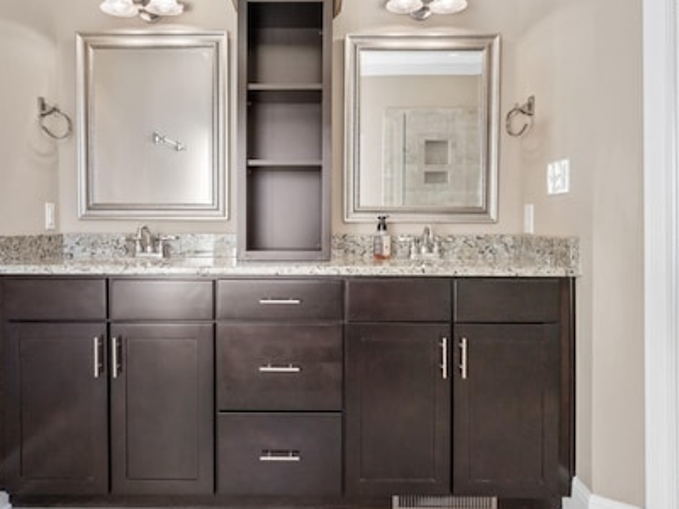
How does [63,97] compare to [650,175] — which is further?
[63,97]

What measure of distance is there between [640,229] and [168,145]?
2011 mm

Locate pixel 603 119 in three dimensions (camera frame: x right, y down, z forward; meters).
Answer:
(0.91, -0.47, 1.74)

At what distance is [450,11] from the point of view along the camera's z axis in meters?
2.29

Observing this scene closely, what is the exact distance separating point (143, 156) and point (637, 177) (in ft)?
6.83

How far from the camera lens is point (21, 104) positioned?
7.16ft

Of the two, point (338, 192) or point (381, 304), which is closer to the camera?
point (381, 304)

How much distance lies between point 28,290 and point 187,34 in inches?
52.5

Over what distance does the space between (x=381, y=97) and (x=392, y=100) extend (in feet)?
0.20

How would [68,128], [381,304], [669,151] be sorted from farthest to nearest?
[68,128]
[381,304]
[669,151]

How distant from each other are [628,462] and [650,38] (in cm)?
140

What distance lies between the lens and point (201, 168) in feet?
8.14

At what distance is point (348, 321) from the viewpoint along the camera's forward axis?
6.48 feet

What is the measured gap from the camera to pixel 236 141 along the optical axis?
236 cm

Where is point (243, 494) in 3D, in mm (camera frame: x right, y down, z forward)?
(-362, 899, 2046)

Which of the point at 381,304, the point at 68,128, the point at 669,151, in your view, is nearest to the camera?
the point at 669,151

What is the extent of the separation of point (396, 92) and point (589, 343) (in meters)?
1.38

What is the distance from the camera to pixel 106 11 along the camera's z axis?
2302 millimetres

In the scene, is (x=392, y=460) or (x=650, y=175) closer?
(x=650, y=175)

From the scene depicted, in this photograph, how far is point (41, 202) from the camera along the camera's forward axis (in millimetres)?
2352

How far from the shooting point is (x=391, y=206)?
8.14ft

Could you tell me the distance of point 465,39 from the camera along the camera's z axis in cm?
237

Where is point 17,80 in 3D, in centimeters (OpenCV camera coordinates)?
(-135, -74, 215)
